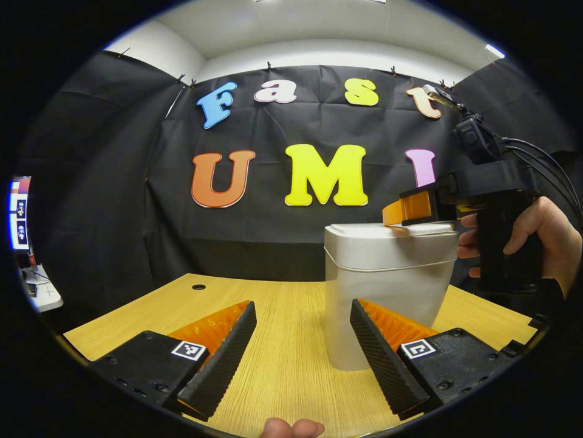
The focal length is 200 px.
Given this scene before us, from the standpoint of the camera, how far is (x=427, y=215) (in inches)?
6.20

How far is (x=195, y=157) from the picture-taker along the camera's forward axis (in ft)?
2.49

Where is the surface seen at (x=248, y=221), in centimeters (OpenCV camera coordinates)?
(-16.5, 1.1, 72.2)

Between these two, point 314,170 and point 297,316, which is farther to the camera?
point 314,170

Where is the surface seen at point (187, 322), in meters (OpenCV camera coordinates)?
(-0.253, 0.275, 0.351)

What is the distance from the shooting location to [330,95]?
0.76 m

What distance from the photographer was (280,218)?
2.353 ft

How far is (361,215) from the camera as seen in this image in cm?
69.8

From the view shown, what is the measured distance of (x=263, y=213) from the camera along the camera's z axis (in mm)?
723

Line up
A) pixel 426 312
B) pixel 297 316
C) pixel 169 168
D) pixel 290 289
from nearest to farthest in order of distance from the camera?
pixel 426 312, pixel 297 316, pixel 290 289, pixel 169 168

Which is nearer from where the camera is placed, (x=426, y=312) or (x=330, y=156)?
(x=426, y=312)

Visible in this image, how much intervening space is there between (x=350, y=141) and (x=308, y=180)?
0.897ft

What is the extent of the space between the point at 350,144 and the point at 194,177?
2.244ft

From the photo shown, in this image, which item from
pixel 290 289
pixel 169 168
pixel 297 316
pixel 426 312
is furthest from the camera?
pixel 169 168

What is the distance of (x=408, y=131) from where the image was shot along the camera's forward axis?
0.71 metres

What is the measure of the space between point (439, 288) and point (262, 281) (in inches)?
23.49

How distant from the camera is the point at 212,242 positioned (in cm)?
71.8

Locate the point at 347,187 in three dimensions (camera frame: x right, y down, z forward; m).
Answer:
(0.210, -0.139, 0.708)

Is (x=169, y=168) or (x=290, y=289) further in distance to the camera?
(x=169, y=168)

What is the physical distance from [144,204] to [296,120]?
800mm

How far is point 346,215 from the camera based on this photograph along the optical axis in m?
0.70

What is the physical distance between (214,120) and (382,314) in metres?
1.02

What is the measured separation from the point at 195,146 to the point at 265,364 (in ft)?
3.08
